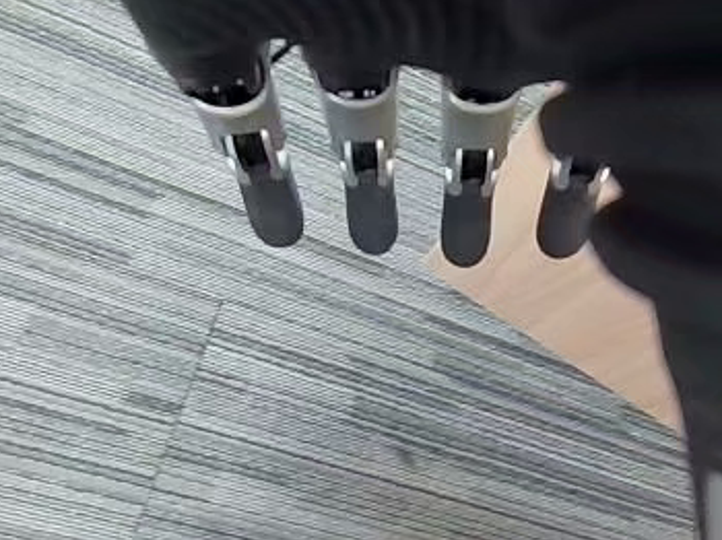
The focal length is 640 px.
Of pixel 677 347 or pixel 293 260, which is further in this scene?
pixel 293 260

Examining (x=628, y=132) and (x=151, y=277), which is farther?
(x=151, y=277)

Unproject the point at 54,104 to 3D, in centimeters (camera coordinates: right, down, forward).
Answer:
(-28.6, -15.0, 66.3)

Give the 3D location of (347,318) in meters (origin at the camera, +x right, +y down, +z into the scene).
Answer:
(-0.013, 0.048, 0.635)

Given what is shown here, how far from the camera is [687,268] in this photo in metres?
0.057

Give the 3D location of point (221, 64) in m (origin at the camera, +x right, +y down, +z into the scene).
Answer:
(-0.020, -0.030, 0.105)

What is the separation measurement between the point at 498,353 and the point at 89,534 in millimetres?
418

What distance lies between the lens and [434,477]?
0.586 meters

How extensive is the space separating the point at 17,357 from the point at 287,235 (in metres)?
0.449

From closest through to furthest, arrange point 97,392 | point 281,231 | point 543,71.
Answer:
point 543,71
point 281,231
point 97,392

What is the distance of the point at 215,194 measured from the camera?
662mm

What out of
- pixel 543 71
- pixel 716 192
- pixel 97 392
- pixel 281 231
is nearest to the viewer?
pixel 716 192

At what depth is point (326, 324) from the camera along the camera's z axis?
2.057ft

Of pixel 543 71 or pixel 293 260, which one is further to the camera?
pixel 293 260

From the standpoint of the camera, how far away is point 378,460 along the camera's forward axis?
578 millimetres

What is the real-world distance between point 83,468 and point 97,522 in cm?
4.6

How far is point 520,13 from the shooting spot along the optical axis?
0.066 metres

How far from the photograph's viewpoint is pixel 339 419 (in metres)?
0.586

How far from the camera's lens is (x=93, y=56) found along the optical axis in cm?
69.7

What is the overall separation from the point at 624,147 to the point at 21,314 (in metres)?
0.592

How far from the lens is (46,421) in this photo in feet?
1.734

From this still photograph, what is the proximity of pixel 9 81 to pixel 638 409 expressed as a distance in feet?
2.325

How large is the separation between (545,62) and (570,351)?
56.2cm
